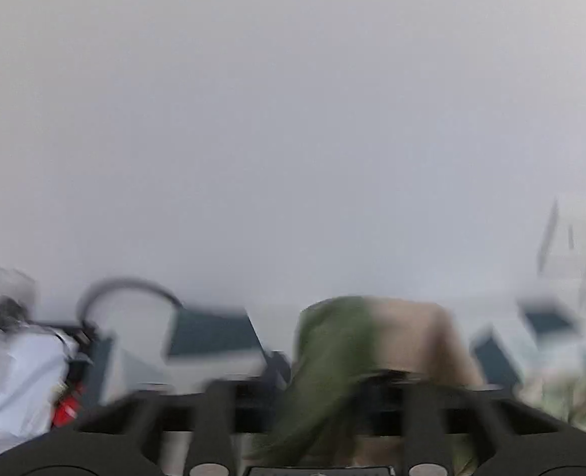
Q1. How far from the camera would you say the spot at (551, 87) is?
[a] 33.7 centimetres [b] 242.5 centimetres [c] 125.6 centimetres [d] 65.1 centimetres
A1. a

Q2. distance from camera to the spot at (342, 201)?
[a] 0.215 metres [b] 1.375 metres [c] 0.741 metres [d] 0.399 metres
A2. d

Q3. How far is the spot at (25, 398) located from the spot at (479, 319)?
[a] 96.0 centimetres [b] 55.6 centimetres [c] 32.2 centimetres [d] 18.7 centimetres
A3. b

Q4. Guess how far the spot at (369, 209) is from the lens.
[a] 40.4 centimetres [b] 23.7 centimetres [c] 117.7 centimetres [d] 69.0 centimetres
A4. a

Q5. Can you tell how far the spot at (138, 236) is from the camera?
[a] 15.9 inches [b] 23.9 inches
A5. a

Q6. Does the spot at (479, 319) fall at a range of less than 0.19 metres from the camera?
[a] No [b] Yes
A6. a

